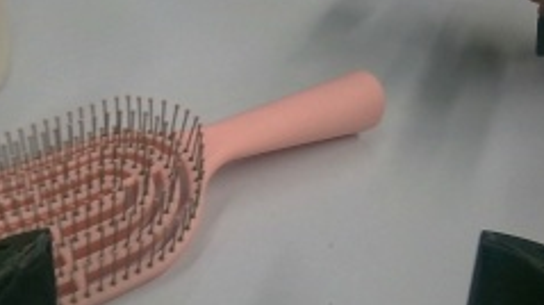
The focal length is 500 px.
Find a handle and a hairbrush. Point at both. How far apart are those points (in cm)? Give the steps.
Handle: pixel (333, 110), depth ≈ 22.7 cm
Hairbrush: pixel (96, 176), depth ≈ 19.3 cm
Gap in the image plane ≈ 10.6 cm
Depth gap = 22.7 − 19.3 = 3.4 cm
Total distance = √(gap in the image plane² + depth gap²) = √(10.6² + 3.4²) = 11.1 cm
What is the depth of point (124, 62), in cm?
26.5
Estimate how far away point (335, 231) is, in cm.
21.4
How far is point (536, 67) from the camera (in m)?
0.334
